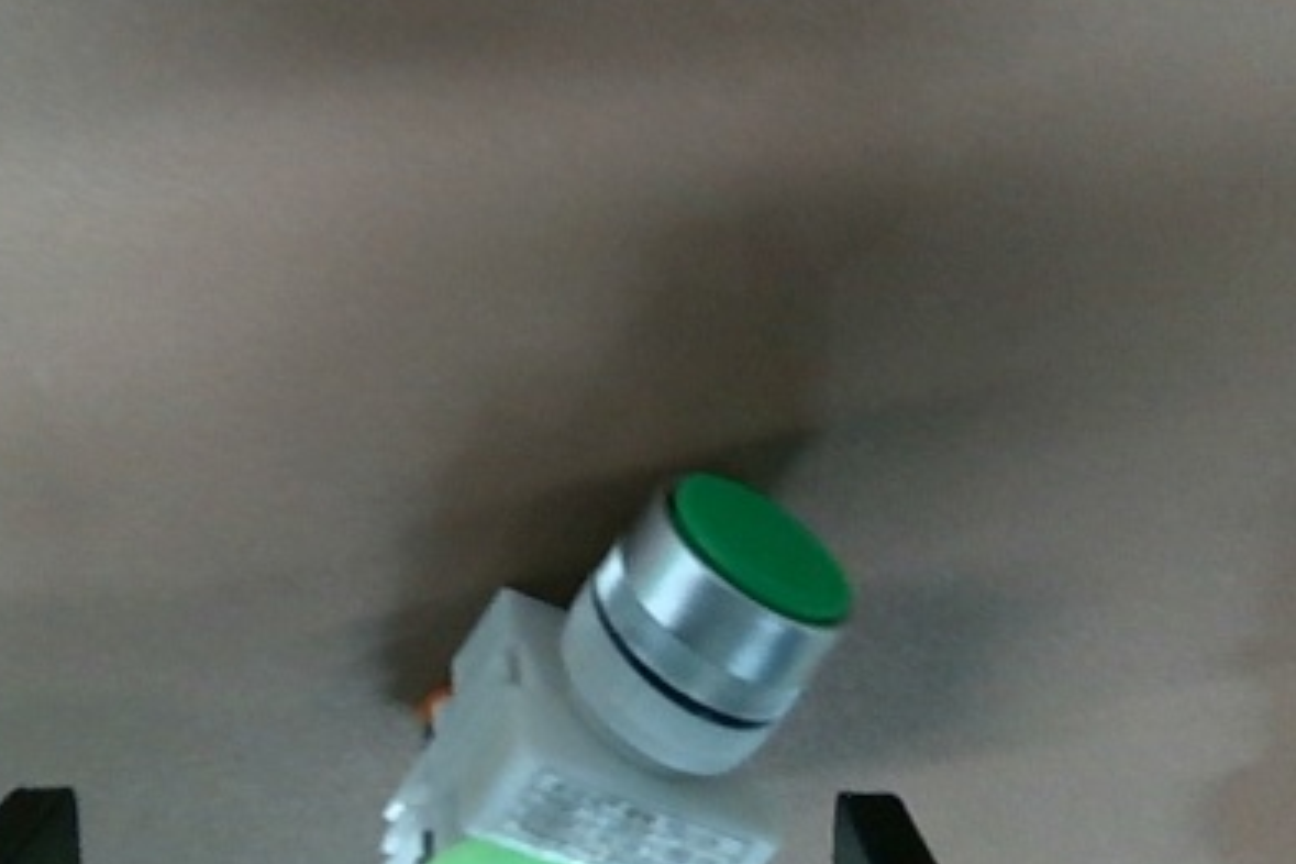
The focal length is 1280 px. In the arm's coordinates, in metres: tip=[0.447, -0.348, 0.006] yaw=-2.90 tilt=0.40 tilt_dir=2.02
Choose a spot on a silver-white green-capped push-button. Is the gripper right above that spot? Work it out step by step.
Silver-white green-capped push-button: pixel (631, 756)
Spot straight below the gripper: (460, 820)
Error right in the image ≈ 0.021 m
Error up in the image ≈ 0.017 m
Image right, in the arm's axes = (cos(yaw), sin(yaw)) = (cos(-2.90), sin(-2.90)) = (-0.971, -0.239)
Image up, in the arm's axes = (-sin(yaw), cos(yaw)) = (0.239, -0.971)
Move = error right * image right + error up * image up = 0.021 * (-0.971, -0.239) + 0.017 * (0.239, -0.971) = (-0.016, -0.022) m
Target = tip + move = (0.447, -0.348) + (-0.016, -0.022) = (0.431, -0.370) m
Length of the move = sqrt((-0.016)^2 + (-0.022)^2) = 0.027 m
Lined up (within 0.02 m)? 0.027 >= 0.02, so no
